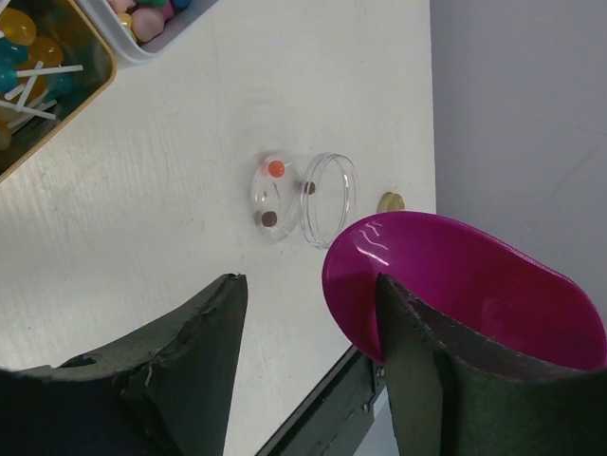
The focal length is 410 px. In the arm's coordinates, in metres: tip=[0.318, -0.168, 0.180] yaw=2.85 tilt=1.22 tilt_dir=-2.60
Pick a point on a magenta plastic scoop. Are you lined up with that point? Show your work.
Magenta plastic scoop: at (470, 275)
Where the gripper would land if it went straight down: (59, 249)
Error right in the picture ≈ 0.020 m
Error up in the picture ≈ 0.004 m
Picture right, in the arm's axes = (cos(yaw), sin(yaw)) = (cos(2.85), sin(2.85)) = (-0.958, 0.287)
Picture up, in the arm's axes = (-sin(yaw), cos(yaw)) = (-0.287, -0.958)
Move = error right · picture right + error up · picture up = 0.020 · (-0.958, 0.287) + 0.004 · (-0.287, -0.958) = (-0.020, 0.002) m
Goal = tip + move = (0.318, -0.168) + (-0.020, 0.002) = (0.298, -0.166) m
Distance to move = √((-0.020)² + 0.002²) = 0.02010 m
Lined up (within 0.02 m)? 0.02010 ≥ 0.02, so no
